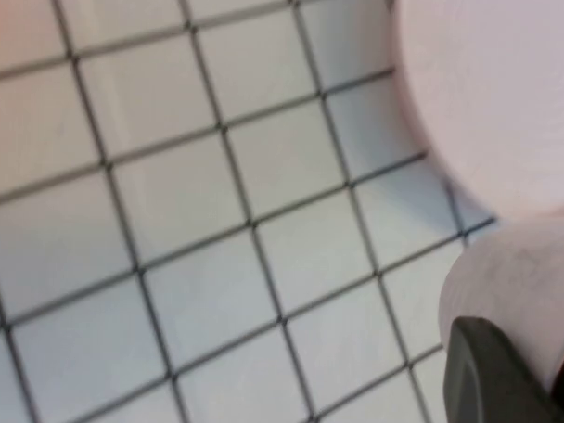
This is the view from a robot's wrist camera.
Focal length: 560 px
- please estimate depth for the plate at 496,92
Give it in cm. Return JSON.
- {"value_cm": 30.1}
- what depth is the point at 367,386 at
Give it in cm. Return JSON.
- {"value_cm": 26.5}
- How far away does the point at 311,121 sit from the point where this was shot, in cm? Return JSON.
- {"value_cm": 27.7}
- how far away is the point at 96,272 from the camera in this shot
Give it in cm. Return JSON.
- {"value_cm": 23.6}
- What's the camera's distance to the point at 409,171, in cm? Return JSON.
- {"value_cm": 28.9}
- Tell me how far into the scene the point at 221,150 sits, measured from the camera. Give it in cm. Return JSON.
- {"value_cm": 26.0}
- How far off is the point at 56,396 from whoever took this picture, in cm? Return JSON.
- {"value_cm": 22.4}
